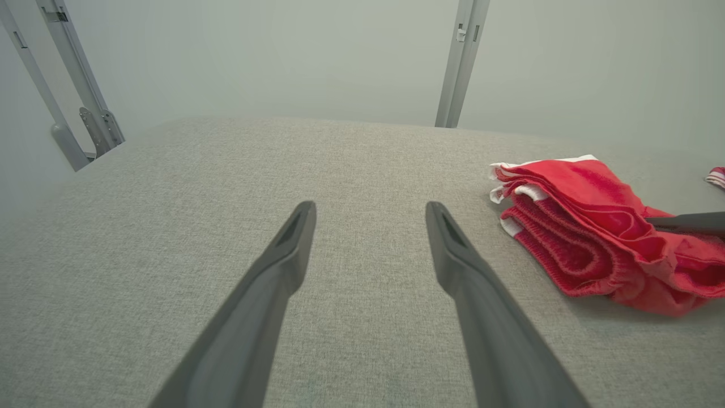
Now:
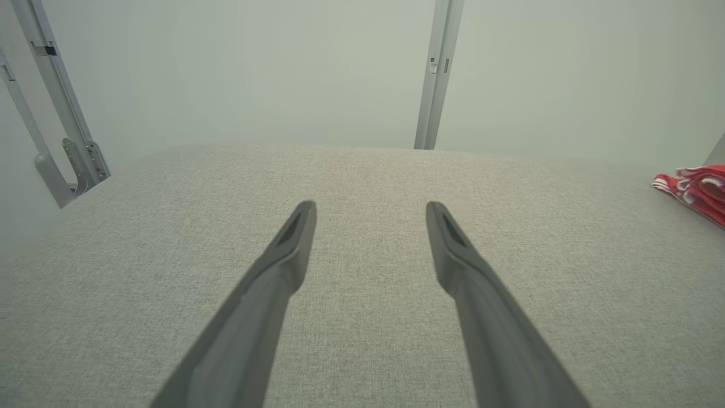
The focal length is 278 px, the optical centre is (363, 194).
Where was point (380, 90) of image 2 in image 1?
[401, 60]
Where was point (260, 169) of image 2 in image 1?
[263, 145]
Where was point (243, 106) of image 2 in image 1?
[255, 76]
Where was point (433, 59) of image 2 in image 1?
[461, 25]
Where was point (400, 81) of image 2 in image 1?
[423, 50]
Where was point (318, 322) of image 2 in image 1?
[308, 327]
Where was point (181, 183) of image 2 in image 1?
[179, 158]
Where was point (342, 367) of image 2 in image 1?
[330, 383]
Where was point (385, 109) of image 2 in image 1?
[406, 81]
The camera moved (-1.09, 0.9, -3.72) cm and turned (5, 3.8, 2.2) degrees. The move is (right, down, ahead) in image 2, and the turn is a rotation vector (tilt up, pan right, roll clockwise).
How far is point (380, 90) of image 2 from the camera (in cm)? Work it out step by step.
Match in image 1: (401, 60)
Lens distortion: small
Corrected for the turn = (401, 60) rotated by (-5, -3.8, -2.2) degrees = (377, 89)
Disparity in x = 377 - 380 = -3 px, too small to triangulate
Estimated depth ≈ 76.3 cm
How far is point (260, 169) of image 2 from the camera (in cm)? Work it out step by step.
Match in image 1: (263, 145)
Lens distortion: small
Corrected for the turn = (263, 145) rotated by (-5, -3.8, -2.2) degrees = (241, 173)
Disparity in x = 241 - 260 = -19 px
Pixels from centre = 241 - 363 = -122 px
Depth = (focal length × move right - pixels from centre × move ahead) / disparity = (278 × (-1.09) - (-122) × (-3.72)) / (-19) = (-303.02 - 453.84) / (-19) = -756.86 / (-19) = 39.8 cm
